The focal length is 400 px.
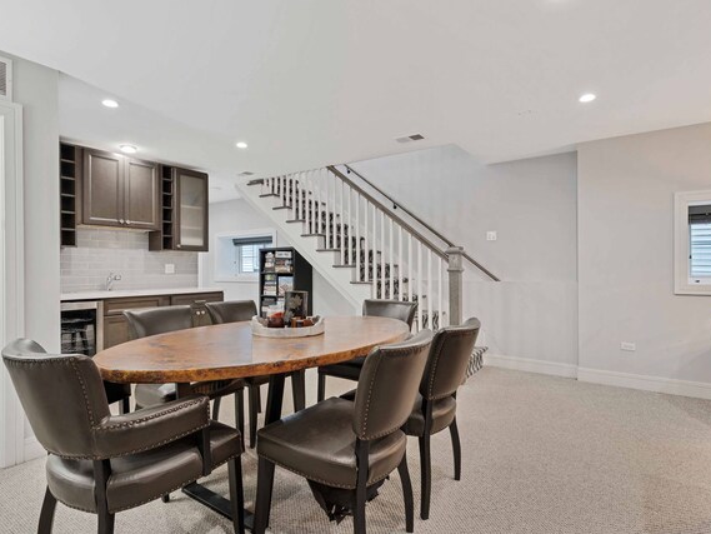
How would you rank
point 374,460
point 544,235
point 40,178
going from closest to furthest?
point 374,460, point 40,178, point 544,235

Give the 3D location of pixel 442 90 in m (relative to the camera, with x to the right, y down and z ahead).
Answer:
(0.62, -1.25, 2.85)

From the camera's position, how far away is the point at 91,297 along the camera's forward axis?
382 centimetres

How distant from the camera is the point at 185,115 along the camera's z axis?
127 inches

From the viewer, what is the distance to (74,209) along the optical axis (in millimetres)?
4086

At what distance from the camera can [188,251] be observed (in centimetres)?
538

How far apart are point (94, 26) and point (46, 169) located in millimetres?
1074

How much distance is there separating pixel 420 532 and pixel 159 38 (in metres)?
2.79

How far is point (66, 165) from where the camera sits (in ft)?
13.3

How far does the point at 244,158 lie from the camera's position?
457cm

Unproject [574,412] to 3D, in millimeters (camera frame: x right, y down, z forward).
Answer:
(1807, 1199, 3343)

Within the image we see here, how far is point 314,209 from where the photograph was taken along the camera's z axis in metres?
5.25

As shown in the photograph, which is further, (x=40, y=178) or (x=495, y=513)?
(x=40, y=178)

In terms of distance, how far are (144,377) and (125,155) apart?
3.99 m

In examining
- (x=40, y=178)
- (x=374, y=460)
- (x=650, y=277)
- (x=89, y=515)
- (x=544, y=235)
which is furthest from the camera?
(x=544, y=235)

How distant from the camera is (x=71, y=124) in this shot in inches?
141

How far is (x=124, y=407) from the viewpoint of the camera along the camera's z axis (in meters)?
2.18

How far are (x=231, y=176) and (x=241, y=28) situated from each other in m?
3.70

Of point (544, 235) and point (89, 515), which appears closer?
point (89, 515)

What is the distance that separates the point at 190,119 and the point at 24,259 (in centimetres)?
162

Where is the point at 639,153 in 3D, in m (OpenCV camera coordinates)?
(2.77, -1.11, 3.96)

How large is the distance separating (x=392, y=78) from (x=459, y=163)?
2832 mm

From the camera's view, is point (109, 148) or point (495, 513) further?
point (109, 148)
